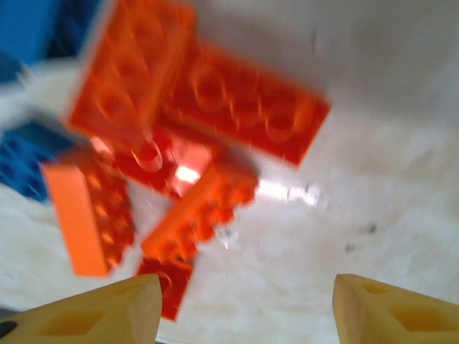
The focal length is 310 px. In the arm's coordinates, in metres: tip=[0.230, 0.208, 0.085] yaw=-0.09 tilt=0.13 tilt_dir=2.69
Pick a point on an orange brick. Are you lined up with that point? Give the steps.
Orange brick: pixel (90, 198)
Going straight down, the gripper lands at: (263, 182)
Error right in the picture ≈ -0.080 m
Error up in the picture ≈ 0.003 m
Picture right, in the arm's axes = (cos(yaw), sin(yaw)) = (cos(-0.09), sin(-0.09)) = (0.996, -0.090)
Picture up, in the arm's axes = (-sin(yaw), cos(yaw)) = (0.090, 0.996)
Move = error right * picture right + error up * picture up = -0.080 * (0.996, -0.090) + 0.003 * (0.090, 0.996) = (-0.079, 0.010) m
Goal = tip + move = (0.230, 0.208) + (-0.079, 0.010) = (0.151, 0.218) m
Distance to move = sqrt((-0.079)^2 + 0.010^2) = 0.080 m
Lined up (within 0.02 m)? 0.080 >= 0.02, so no
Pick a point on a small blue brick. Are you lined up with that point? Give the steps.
Small blue brick: pixel (29, 145)
Going straight down, the gripper lands at: (263, 182)
Error right in the picture ≈ -0.113 m
Error up in the picture ≈ 0.024 m
Picture right, in the arm's axes = (cos(yaw), sin(yaw)) = (cos(-0.09), sin(-0.09)) = (0.996, -0.090)
Picture up, in the arm's axes = (-sin(yaw), cos(yaw)) = (0.090, 0.996)
Move = error right * picture right + error up * picture up = -0.113 * (0.996, -0.090) + 0.024 * (0.090, 0.996) = (-0.110, 0.034) m
Goal = tip + move = (0.230, 0.208) + (-0.110, 0.034) = (0.120, 0.242) m
Distance to move = sqrt((-0.110)^2 + 0.034^2) = 0.115 m
Lined up (within 0.02 m)? 0.115 >= 0.02, so no
